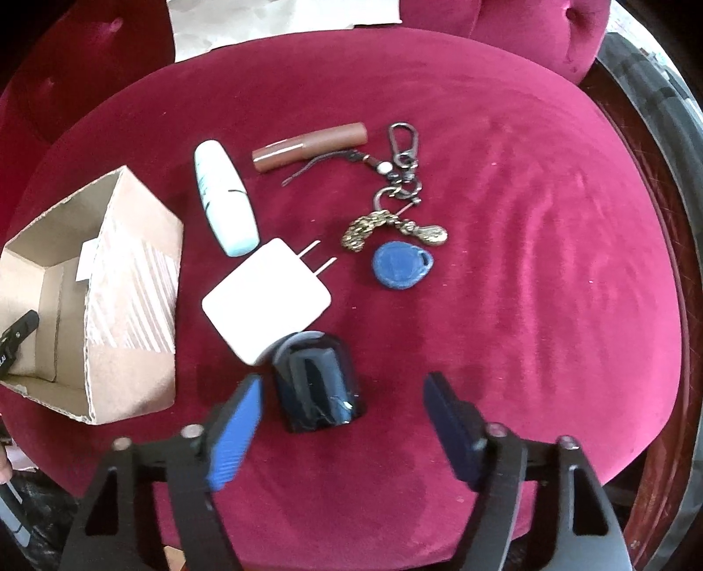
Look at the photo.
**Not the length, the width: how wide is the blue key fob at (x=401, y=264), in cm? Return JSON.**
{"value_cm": 2.9}

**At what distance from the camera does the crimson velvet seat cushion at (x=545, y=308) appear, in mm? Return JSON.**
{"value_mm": 145}

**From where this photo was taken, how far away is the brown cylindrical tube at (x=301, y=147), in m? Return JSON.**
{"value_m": 0.146}

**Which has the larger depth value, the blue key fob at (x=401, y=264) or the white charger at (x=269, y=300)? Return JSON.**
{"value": "blue key fob"}

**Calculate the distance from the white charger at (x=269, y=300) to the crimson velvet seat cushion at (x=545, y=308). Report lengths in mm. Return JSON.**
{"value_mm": 170}

